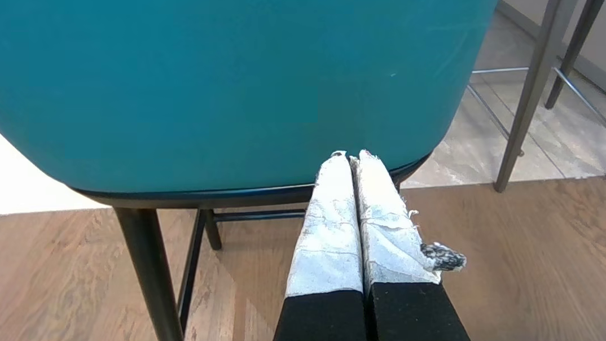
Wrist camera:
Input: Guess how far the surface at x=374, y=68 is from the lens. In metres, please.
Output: about 0.218 metres
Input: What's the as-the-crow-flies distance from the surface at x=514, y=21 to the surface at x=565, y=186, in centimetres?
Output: about 138.8 centimetres
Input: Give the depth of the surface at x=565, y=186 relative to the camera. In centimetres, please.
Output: about 105.7 centimetres
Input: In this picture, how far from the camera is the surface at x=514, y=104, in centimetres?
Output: about 141.3 centimetres
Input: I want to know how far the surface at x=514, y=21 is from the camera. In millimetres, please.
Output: about 2042 millimetres
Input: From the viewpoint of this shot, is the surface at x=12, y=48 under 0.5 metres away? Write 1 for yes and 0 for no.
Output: 1
